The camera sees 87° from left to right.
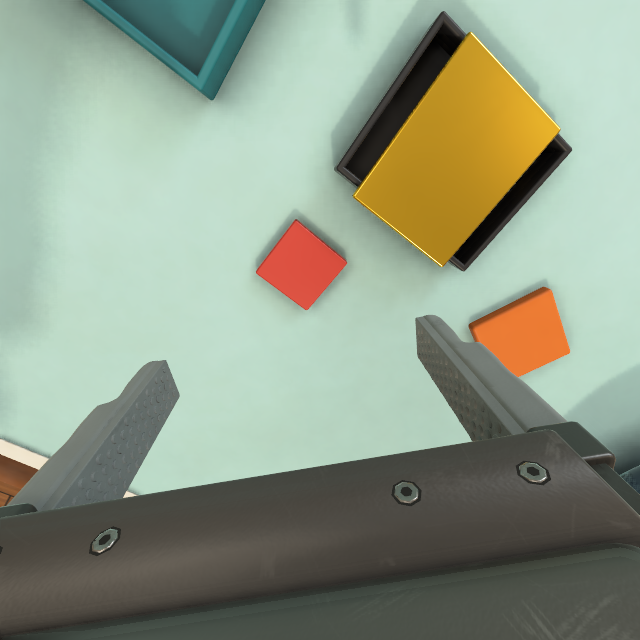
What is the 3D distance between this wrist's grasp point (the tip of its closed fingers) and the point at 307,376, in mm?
181

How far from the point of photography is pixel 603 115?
0.252 metres

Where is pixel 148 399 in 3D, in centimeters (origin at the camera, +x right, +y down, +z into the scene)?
(-6.6, 3.1, 12.9)

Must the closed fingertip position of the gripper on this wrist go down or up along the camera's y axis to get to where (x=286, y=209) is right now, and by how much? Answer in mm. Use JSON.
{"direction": "up", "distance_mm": 105}

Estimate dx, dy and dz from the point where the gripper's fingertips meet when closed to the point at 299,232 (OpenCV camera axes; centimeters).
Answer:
(-0.4, -8.6, 11.4)

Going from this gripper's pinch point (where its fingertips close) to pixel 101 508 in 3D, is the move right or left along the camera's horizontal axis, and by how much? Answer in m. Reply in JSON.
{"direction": "left", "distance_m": 0.029}

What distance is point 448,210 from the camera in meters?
0.244

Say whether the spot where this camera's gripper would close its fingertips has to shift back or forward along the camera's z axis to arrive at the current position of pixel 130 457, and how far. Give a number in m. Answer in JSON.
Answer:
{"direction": "back", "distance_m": 0.039}

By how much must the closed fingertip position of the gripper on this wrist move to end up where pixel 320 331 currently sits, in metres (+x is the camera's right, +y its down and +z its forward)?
(0.012, -0.006, 0.159)

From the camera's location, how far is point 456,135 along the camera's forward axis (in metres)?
0.226

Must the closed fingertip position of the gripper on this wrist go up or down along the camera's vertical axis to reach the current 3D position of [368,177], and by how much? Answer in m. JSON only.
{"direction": "up", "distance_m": 0.116}

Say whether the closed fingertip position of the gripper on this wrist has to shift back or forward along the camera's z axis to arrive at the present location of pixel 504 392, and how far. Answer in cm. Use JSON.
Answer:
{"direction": "back", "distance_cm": 6.0}

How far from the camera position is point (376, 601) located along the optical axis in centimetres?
4.1

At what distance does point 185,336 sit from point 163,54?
20.5 centimetres

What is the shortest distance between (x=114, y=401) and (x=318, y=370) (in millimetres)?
219

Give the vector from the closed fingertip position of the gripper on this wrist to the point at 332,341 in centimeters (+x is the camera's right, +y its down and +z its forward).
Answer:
(2.3, 0.3, 16.3)

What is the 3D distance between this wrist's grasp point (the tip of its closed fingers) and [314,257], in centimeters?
14.0

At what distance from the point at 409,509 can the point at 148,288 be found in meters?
0.290

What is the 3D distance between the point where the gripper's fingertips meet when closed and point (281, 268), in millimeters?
139

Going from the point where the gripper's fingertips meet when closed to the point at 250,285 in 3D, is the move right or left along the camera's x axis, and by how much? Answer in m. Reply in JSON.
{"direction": "left", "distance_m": 0.048}
